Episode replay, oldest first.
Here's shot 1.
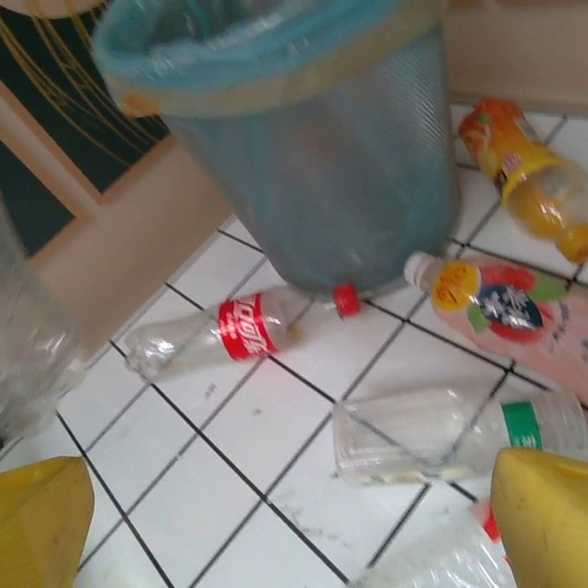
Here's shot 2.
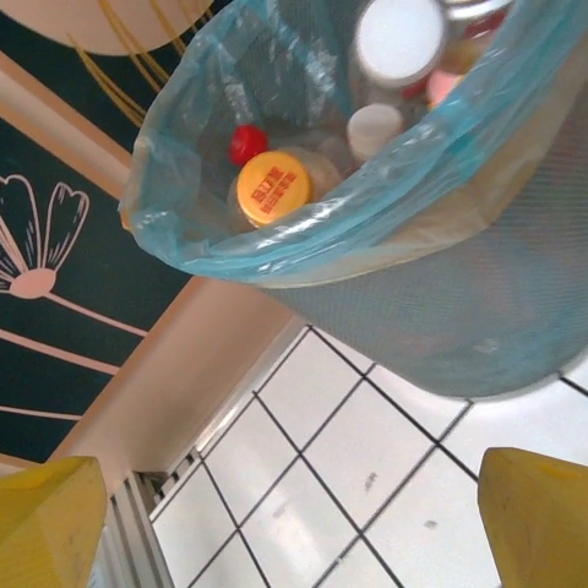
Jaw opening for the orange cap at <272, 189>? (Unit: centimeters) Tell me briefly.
In reality, the orange cap at <272, 189> is 3.0 cm wide.
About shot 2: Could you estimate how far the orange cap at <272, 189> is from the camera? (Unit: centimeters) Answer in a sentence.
The orange cap at <272, 189> lies at roughly 19.0 cm from the camera.
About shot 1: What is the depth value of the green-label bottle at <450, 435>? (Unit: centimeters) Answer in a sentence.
From the look of it, the green-label bottle at <450, 435> is 36.7 cm from the camera.
